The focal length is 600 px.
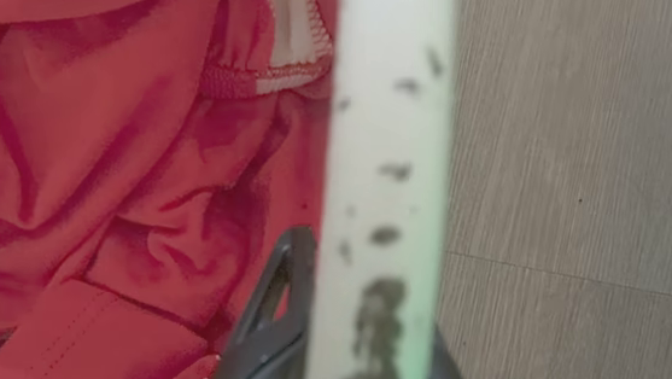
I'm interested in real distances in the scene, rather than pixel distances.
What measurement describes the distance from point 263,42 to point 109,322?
11.1cm

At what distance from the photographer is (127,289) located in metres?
0.22

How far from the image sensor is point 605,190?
45.2 centimetres

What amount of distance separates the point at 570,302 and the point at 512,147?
0.406 feet

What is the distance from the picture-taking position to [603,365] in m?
0.46

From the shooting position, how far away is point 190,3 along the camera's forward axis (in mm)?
183

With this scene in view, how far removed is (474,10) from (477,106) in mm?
76

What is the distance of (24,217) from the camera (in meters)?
0.20

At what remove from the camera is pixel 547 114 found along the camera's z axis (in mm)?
456

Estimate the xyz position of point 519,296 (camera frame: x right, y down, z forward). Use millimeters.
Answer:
(139, 81, 462)

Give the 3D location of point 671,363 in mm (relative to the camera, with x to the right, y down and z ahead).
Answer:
(248, 128, 450)

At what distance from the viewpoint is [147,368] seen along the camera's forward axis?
20.8 cm

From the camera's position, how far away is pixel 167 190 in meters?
0.22

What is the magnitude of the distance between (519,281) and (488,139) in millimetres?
111

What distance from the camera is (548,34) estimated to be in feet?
1.49

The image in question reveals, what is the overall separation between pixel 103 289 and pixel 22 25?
0.315ft

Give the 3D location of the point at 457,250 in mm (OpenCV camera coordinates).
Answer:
(94, 46, 465)

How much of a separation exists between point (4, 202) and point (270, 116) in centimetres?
9.6
